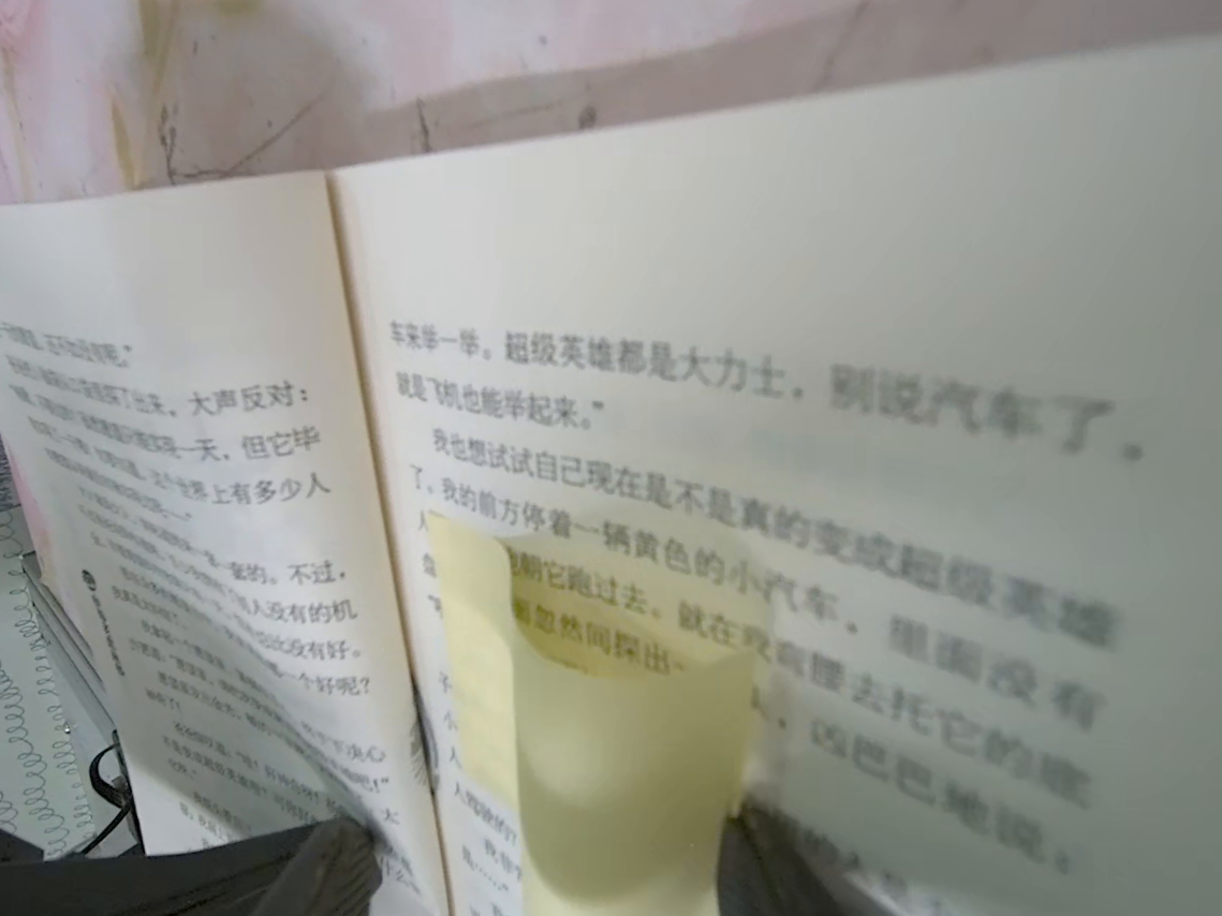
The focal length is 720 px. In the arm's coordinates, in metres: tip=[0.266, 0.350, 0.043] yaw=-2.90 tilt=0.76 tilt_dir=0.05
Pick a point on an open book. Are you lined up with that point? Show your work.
Open book: at (207, 479)
Going straight down, the gripper lands at: (561, 833)
Offset right in the image ~ -0.071 m
Offset up in the image ~ 0.032 m
Image right, in the arm's axes = (cos(yaw), sin(yaw)) = (cos(-2.90), sin(-2.90)) = (-0.971, -0.239)
Image up, in the arm's axes = (-sin(yaw), cos(yaw)) = (0.239, -0.971)
Move = offset right * image right + offset up * image up = -0.071 * (-0.971, -0.239) + 0.032 * (0.239, -0.971) = (0.077, -0.014) m
New position = tip + move = (0.266, 0.350) + (0.077, -0.014) = (0.343, 0.336) m
Distance to move = sqrt(0.077**2 + (-0.014)**2) = 0.078 m
Lined up (within 0.02 m)? 0.078 >= 0.02, so no
